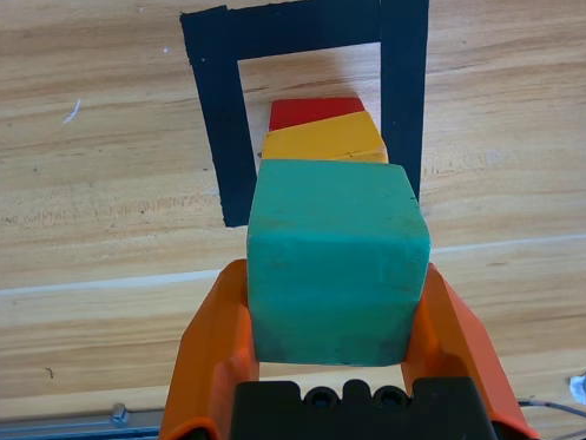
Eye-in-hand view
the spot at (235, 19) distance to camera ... 19.8 centimeters
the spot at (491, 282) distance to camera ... 26.8 centimeters
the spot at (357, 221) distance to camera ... 10.4 centimeters
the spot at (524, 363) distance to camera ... 30.3 centimeters
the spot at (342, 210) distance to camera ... 10.7 centimeters
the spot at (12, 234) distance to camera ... 24.8 centimeters
